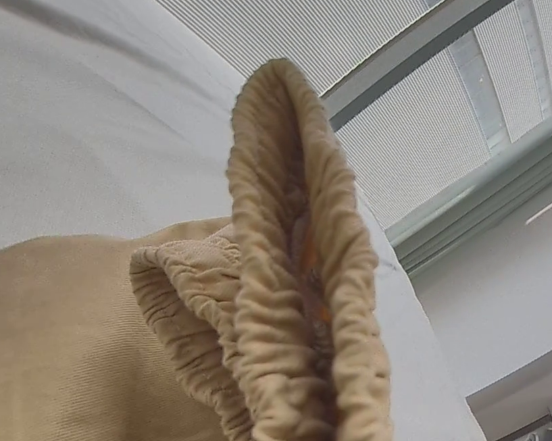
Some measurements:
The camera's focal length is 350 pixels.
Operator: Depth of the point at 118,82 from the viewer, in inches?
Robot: 17 inches.
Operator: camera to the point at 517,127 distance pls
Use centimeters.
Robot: 149 centimeters.
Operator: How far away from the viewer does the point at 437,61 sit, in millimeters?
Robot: 1239 millimeters.
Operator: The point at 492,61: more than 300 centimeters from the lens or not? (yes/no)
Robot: No.
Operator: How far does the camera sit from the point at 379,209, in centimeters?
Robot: 168 centimeters.
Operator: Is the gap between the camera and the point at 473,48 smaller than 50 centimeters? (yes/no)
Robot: No.
